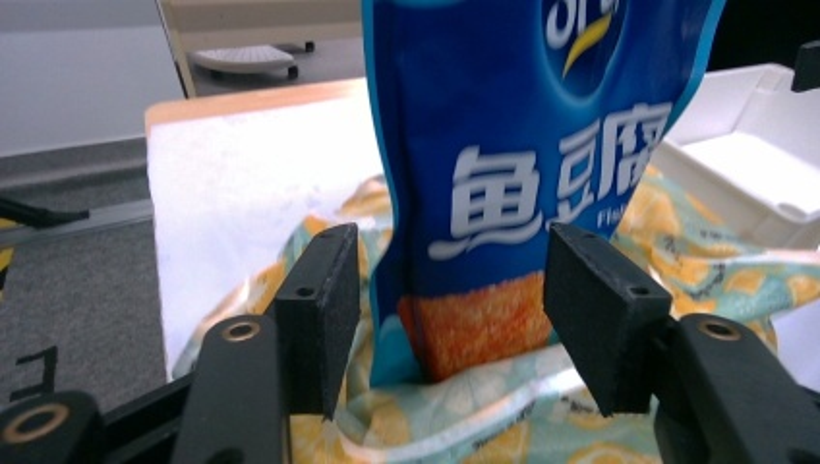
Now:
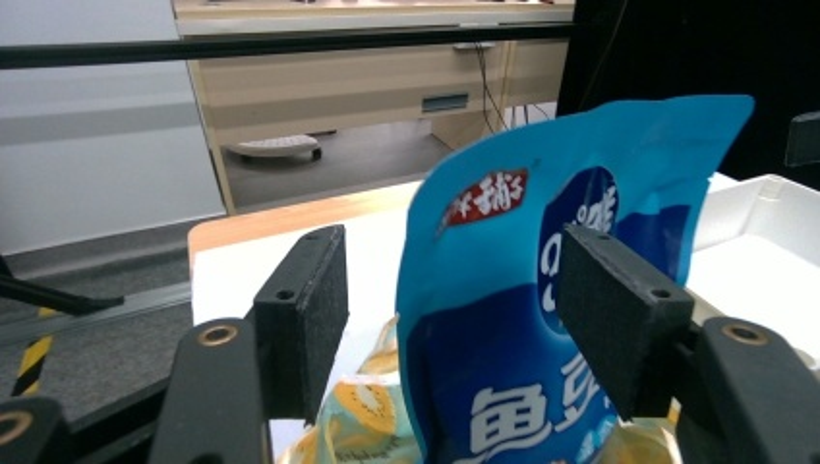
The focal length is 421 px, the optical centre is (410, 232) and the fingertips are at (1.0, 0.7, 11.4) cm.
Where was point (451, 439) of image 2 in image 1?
[427, 211]
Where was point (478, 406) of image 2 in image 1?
[462, 171]
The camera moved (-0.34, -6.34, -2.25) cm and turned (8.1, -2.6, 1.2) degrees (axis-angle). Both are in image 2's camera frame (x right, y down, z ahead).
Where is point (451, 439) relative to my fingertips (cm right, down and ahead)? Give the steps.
In image 1: (427, 211)
Lens distortion: small
Corrected for the turn = (427, 211) rotated by (-8.1, 2.6, -1.2) degrees = (446, 270)
Shift in y = 270 - 439 = -169 px
Pixels from centre = 270 - 232 = 38 px
Depth = (focal length * move down - pixels from centre * move ahead) / shift = (421 * (-6.34) - 38 * (-2.25)) / (-169) = (-2669.14 - (-85.5)) / (-169) = -2583.64 / (-169) = 15.3 cm
Right of the camera = (x - centre x) * depth / focal length = (451 - 410) * 15.3 / 421 = 1.5 cm
Down from the camera = (y - centre y) * depth / focal length = (439 - 232) * 15.3 / 421 = 7.5 cm
From the fingertips = (right, down, depth) - fingertips = (1.5, 7.5, 15.3) - (1.0, 0.7, 11.4) = (0.5, 6.8, 3.9) cm
Between the fingers? no
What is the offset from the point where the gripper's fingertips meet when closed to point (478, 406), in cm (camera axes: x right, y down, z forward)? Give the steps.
In image 1: (462, 171)
Lens distortion: small
Corrected for the turn = (462, 171) rotated by (-8.1, 2.6, -1.2) degrees = (480, 229)
Shift in y = 229 - 406 = -177 px
Pixels from centre = 229 - 232 = -3 px
Depth = (focal length * move down - pixels from centre * move ahead) / shift = (421 * (-6.34) - (-3) * (-2.25)) / (-177) = (-2669.14 - 6.75) / (-177) = -2675.89 / (-177) = 15.1 cm
Right of the camera = (x - centre x) * depth / focal length = (478 - 410) * 15.1 / 421 = 2.4 cm
Down from the camera = (y - centre y) * depth / focal length = (406 - 232) * 15.1 / 421 = 6.2 cm
From the fingertips = (right, down, depth) - fingertips = (2.4, 6.2, 15.1) - (1.0, 0.7, 11.4) = (1.4, 5.5, 3.7) cm
Between the fingers? no
